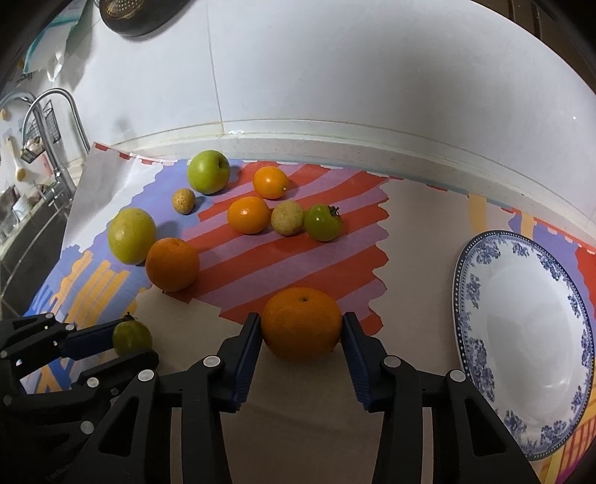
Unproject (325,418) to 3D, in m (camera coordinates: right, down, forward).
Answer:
(0.012, 0.083, 0.096)

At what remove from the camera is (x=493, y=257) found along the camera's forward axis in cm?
14.8

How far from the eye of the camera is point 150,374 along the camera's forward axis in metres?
0.062

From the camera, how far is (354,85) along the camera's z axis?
0.177 m

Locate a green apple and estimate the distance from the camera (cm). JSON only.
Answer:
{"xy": [208, 171], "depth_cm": 20.7}

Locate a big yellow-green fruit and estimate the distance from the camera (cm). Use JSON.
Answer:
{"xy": [131, 235], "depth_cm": 14.6}

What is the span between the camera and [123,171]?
275 millimetres

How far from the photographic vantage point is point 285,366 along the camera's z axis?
117 millimetres

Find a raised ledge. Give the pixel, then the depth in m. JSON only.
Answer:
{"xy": [335, 130], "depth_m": 0.220}

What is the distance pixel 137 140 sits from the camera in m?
0.293

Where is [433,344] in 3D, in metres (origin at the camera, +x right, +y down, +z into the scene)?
(0.082, 0.055, 0.118)

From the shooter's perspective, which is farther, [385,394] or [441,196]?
[441,196]

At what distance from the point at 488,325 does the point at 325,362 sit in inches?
4.56

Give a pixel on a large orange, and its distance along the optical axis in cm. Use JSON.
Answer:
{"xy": [301, 328], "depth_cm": 9.8}

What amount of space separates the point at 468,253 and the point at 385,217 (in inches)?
3.20

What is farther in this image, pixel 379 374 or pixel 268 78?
pixel 268 78

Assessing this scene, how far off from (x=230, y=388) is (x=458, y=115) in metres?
0.278

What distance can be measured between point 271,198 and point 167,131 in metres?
0.229

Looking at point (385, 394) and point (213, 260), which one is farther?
point (213, 260)

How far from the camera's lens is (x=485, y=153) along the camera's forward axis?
17.3 centimetres

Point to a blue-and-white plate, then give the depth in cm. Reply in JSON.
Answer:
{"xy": [470, 282], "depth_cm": 13.2}

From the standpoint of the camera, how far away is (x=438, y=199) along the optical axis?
203 mm
